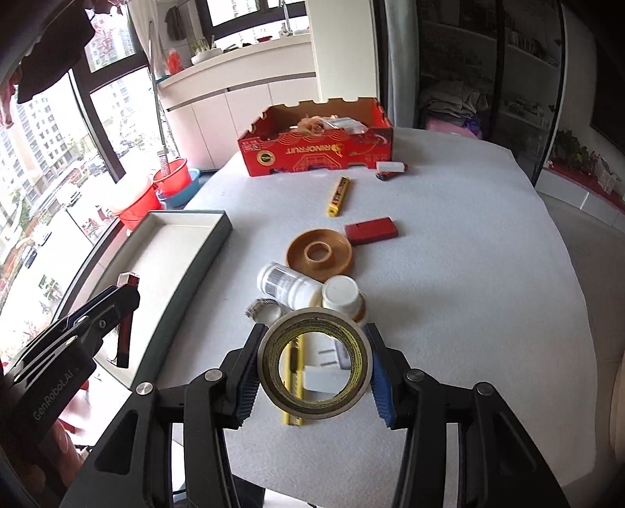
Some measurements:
Operator: Please give distance of the surface at (123, 149) from the surface at (367, 265).
Robot: 178.6 cm
Operator: Give me the range from the camera to the surface at (403, 367).
Robot: 8.1 cm
Operator: How much farther off is the surface at (496, 186) than the surface at (367, 265)?
Robot: 7.3 cm
Operator: how far away is the surface at (123, 149) from the camera in this shot
Robot: 110.2 cm
